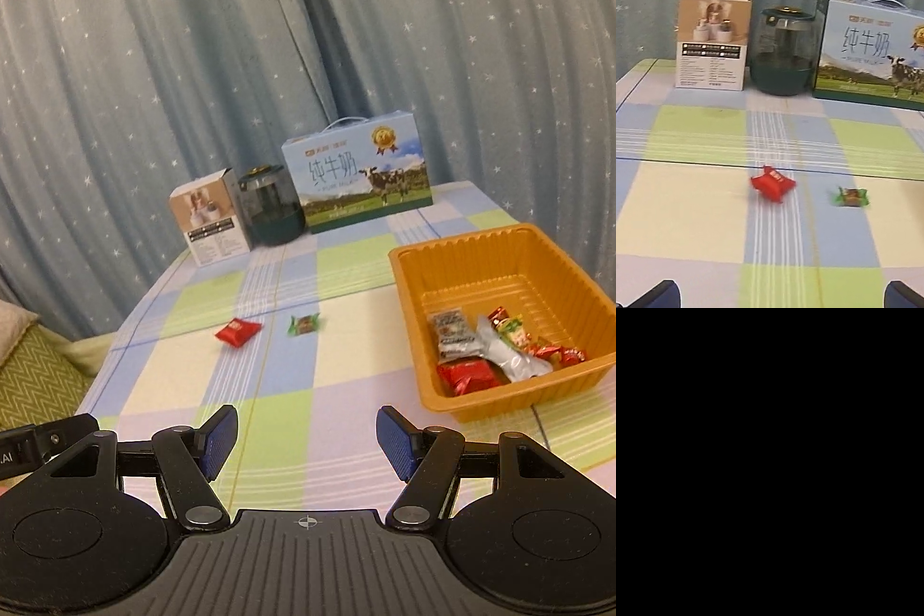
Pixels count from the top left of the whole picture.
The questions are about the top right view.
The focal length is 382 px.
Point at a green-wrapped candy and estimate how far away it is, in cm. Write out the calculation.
Pixel: (850, 196)
Opposite edges: (833, 196), (868, 198)
Size in the image = sqrt((868 - 833)^2 + (198 - 196)^2) = 35 px
Real size: about 4.6 cm
Distance from the camera = focal length * real size / size in the image = 382 * 4.6 / 35 = 50.2 cm
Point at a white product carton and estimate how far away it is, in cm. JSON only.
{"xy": [714, 40], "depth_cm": 66.5}
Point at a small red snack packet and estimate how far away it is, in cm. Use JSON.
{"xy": [773, 184], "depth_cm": 45.4}
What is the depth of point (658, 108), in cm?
62.9
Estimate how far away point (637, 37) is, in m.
0.861
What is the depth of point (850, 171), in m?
0.547
